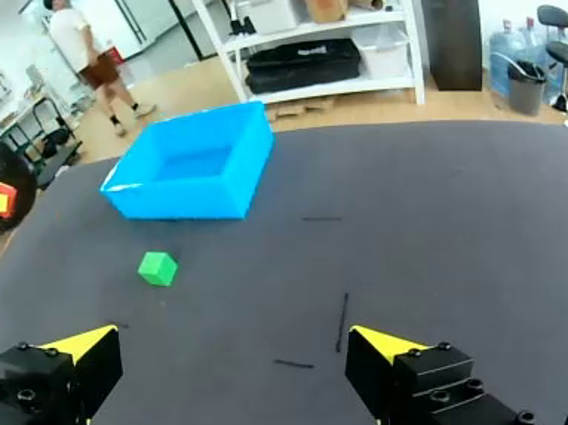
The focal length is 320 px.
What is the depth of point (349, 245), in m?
0.310
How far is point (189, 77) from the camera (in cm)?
302.6
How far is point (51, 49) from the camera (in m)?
3.594
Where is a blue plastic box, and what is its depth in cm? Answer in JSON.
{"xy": [193, 165], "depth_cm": 51.5}
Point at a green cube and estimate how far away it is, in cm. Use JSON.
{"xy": [157, 268], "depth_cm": 35.2}
